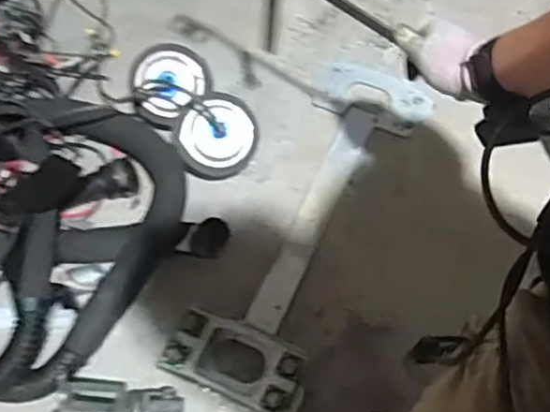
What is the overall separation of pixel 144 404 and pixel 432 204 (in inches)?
20.03

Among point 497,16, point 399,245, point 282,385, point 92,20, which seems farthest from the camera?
point 92,20

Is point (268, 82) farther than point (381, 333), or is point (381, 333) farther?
point (268, 82)

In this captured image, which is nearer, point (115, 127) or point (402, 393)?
point (402, 393)

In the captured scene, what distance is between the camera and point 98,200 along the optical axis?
42.87 inches

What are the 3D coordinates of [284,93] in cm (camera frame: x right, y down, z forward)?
(1.7, -19.0, 109.4)

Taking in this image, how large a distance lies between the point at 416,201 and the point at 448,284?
0.458 ft

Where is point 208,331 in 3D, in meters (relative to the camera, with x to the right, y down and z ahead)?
(-0.090, 0.174, 0.919)

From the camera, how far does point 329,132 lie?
3.463ft

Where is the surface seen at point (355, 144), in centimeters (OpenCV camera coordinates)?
(13.1, -9.9, 103.7)

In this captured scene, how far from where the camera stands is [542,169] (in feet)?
3.08

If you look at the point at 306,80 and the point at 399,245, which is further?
the point at 306,80

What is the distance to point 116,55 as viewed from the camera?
1.17m

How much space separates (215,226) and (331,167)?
211 mm

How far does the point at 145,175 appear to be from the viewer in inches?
43.35

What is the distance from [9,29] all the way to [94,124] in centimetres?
29.4

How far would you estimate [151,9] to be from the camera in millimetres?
1201

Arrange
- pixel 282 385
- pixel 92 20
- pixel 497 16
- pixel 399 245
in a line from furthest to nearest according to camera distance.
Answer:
pixel 92 20
pixel 497 16
pixel 399 245
pixel 282 385

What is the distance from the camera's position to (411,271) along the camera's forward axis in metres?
0.98

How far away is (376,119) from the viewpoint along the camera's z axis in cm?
103.8

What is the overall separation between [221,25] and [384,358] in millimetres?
650

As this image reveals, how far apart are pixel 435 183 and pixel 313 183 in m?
0.19

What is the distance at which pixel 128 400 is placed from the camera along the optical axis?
0.93m
